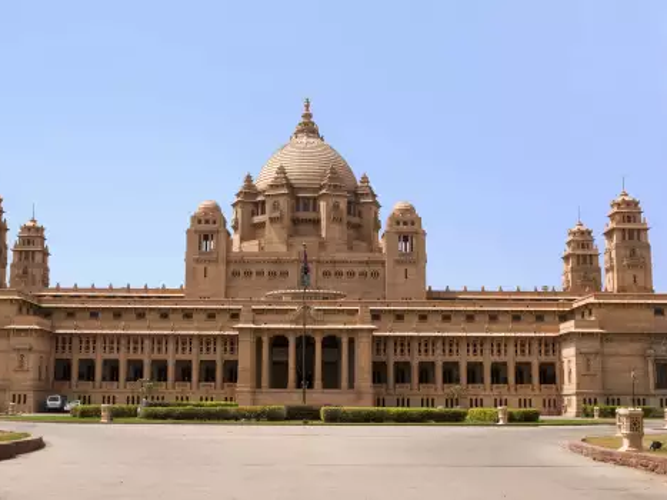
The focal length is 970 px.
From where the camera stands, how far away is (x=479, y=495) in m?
24.9

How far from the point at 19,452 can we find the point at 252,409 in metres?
32.8

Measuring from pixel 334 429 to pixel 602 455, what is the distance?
1001 inches

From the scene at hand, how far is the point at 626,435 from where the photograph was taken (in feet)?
123

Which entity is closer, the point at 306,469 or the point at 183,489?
the point at 183,489

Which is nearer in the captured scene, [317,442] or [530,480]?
[530,480]

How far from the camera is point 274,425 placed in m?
65.4

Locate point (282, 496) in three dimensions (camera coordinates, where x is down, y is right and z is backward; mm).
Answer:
(6144, -1283, -24196)

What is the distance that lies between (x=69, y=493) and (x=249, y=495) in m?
4.63

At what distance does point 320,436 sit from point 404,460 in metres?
16.3

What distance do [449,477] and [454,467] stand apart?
11.5 feet

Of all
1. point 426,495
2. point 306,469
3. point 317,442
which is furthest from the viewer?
point 317,442

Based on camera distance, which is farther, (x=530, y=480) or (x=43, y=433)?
(x=43, y=433)

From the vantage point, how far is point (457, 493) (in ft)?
82.6

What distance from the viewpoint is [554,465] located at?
34.5m

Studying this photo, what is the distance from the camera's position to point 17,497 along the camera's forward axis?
23.9m

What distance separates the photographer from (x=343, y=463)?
1323 inches

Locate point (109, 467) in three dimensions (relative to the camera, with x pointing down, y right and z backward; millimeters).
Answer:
(7170, -7379, -31818)

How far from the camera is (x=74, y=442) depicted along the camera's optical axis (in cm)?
4621

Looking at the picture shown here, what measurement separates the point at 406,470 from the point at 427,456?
644 cm

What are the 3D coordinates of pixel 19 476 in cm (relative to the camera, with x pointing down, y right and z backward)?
(690, -957, -2938)

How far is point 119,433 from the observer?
2108 inches

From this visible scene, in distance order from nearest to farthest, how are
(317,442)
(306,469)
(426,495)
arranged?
(426,495), (306,469), (317,442)
